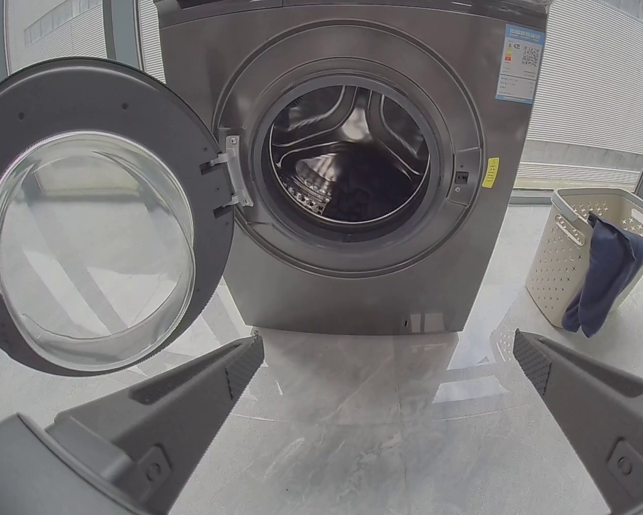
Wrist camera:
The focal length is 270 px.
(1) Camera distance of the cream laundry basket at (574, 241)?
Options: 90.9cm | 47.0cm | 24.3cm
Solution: 47.0cm
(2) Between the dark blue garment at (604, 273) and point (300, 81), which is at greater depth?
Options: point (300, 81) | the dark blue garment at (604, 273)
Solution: the dark blue garment at (604, 273)
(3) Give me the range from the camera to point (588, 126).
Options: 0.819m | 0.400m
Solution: 0.819m
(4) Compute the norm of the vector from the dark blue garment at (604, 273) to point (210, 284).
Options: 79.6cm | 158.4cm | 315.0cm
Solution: 79.6cm
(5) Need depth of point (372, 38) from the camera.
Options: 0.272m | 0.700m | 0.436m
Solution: 0.272m
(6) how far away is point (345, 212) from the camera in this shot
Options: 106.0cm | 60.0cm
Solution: 60.0cm
